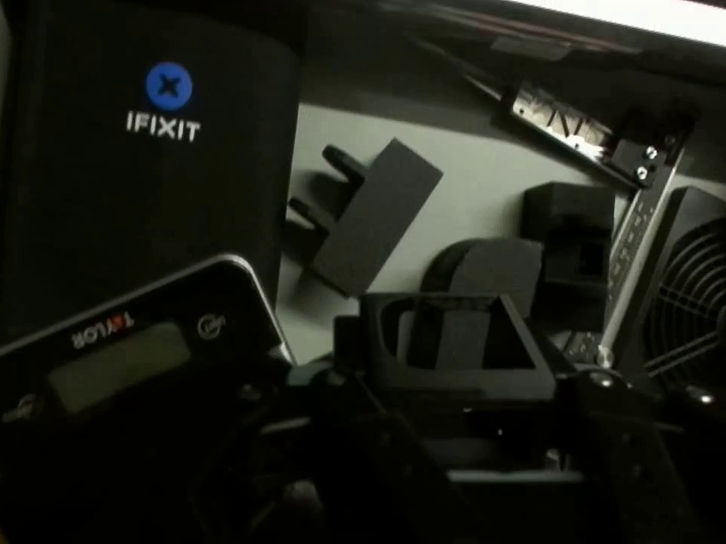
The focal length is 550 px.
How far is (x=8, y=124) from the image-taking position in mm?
261

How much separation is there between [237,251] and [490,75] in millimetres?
172

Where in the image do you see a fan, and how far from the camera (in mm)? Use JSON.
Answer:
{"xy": [696, 295], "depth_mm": 331}

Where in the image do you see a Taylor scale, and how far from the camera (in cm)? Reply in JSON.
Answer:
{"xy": [119, 369], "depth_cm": 25.8}

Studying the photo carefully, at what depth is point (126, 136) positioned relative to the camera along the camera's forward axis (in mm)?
259

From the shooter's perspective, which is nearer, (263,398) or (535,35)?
(263,398)

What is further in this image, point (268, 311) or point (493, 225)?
point (493, 225)

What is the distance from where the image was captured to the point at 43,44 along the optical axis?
24.9cm

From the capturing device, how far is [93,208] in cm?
25.8

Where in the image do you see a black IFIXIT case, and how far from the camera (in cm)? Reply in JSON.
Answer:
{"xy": [165, 196], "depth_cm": 26.4}

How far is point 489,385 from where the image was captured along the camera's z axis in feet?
0.445

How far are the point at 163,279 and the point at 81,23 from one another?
0.125m

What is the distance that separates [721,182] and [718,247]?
0.042 metres

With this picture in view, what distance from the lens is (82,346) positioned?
0.834 ft

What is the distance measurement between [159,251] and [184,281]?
2.0cm

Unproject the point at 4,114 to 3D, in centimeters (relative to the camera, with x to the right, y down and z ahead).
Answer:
(-17.8, -7.8, 26.7)

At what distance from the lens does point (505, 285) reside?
0.941 ft

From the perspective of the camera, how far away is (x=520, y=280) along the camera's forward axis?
28.7cm

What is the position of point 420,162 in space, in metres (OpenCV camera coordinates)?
(0.028, -0.055, 0.280)

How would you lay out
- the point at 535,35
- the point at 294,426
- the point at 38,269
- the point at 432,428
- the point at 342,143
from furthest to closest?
the point at 342,143 > the point at 535,35 > the point at 38,269 > the point at 432,428 > the point at 294,426
